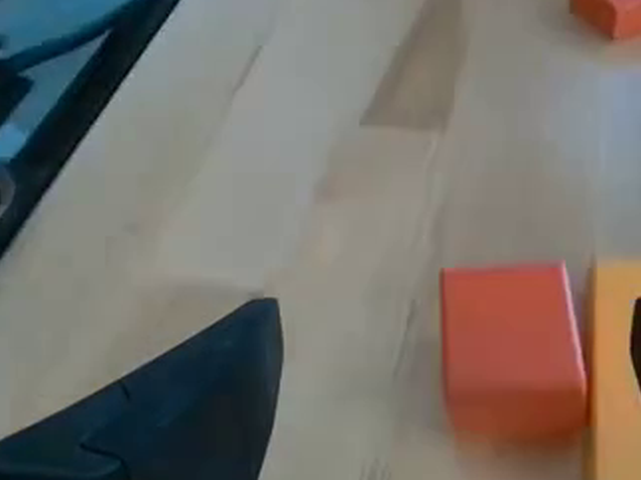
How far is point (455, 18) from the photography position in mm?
251

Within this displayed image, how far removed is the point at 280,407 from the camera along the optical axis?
169 millimetres

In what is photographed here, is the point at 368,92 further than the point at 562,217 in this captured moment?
Yes

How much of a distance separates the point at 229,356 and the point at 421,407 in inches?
3.41

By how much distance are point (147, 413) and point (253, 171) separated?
156mm

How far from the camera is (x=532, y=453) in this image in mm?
148

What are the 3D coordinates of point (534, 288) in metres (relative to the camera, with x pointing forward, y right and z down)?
(0.139, 0.048, 0.011)

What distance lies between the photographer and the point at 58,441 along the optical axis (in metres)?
0.067

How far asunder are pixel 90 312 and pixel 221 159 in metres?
0.065

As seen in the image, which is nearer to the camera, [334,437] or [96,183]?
[334,437]

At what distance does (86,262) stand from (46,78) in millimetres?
83

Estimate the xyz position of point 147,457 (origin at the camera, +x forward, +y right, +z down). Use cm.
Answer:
(6.7, -1.7, 2.1)

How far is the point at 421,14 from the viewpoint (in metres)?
0.257

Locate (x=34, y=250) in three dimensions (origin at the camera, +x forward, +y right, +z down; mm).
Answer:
(219, -90, 3)

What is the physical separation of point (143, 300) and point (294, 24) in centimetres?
13.5

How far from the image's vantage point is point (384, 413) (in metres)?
0.162

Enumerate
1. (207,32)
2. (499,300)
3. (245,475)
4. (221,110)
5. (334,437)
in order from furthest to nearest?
(207,32)
(221,110)
(334,437)
(499,300)
(245,475)

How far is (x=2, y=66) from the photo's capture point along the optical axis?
0.748 ft

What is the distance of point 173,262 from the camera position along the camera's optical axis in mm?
204

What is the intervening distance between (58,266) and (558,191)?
0.514 ft

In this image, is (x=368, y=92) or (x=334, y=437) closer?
(x=334, y=437)

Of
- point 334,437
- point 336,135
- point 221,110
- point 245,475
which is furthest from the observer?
point 221,110

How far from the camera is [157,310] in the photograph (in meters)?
0.195
